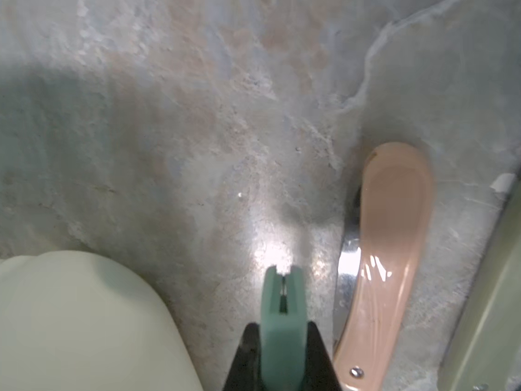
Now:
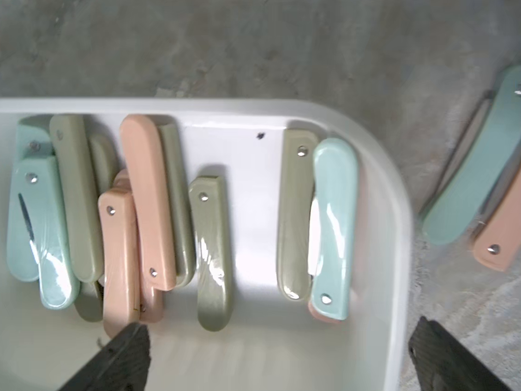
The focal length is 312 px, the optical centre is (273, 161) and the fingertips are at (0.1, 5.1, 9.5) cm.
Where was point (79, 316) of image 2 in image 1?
out of view
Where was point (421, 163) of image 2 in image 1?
[240, 276]
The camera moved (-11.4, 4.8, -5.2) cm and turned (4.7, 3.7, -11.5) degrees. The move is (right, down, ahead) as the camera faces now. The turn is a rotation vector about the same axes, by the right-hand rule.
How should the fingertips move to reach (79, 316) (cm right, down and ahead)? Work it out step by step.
Same point in image 1: out of view, so can't triangulate
Estimated depth ≈ 21.2 cm
Right of the camera ≈ -13.3 cm
Down from the camera ≈ 9.9 cm
From the fingertips = (right, down, depth) − fingertips = (-13.3, 9.9, 21.2) − (0.1, 5.1, 9.5) = (-13.4, 4.8, 11.7) cm
Between the fingers? no
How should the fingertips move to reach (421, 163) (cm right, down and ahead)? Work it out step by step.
Same point in image 1: (240, 276)
Lens distortion: small
Corrected for the turn = (240, 276) rotated by (-4.7, -3.7, 11.5) degrees = (192, 296)
Parallax in x = 192 − 421 = -229 px
Pixels from centre = 192 − 273 = -81 px
Depth = (focal length × move right − pixels from centre × move ahead) ÷ parallax = (312 × (-11.4) − (-81) × (-5.2)) ÷ (-229) = (-3556.8 − 421.2) ÷ (-229) = -3978 ÷ (-229) = 17.4 cm
Right of the camera = (x − centre x) × depth ÷ focal length = (421 − 273) × 17.4 ÷ 312 = 8.3 cm
Down from the camera = (y − centre y) × depth ÷ focal length = (163 − 161) × 17.4 ÷ 312 = 0.1 cm
From the fingertips = (right, down, depth) − fingertips = (8.3, 0.1, 17.4) − (0.1, 5.1, 9.5) = (8.2, -5.0, 7.9) cm
Between the fingers? no
